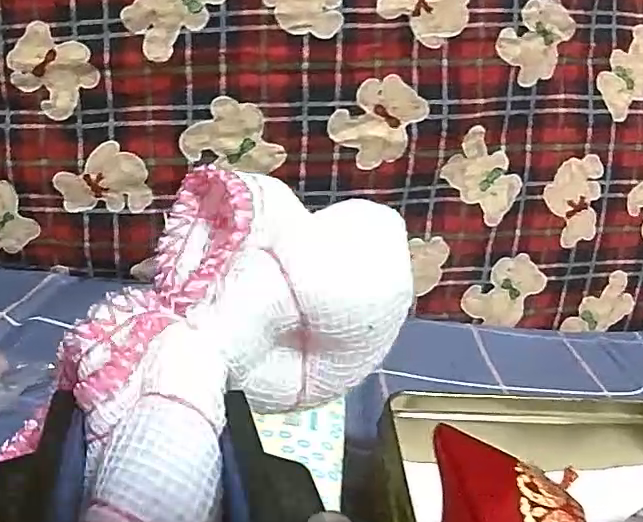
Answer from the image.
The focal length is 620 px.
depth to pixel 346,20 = 0.422 m
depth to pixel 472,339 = 0.484 m
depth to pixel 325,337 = 0.122 m
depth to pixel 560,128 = 0.478 m
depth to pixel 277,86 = 0.434 m
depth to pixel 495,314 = 0.527 m
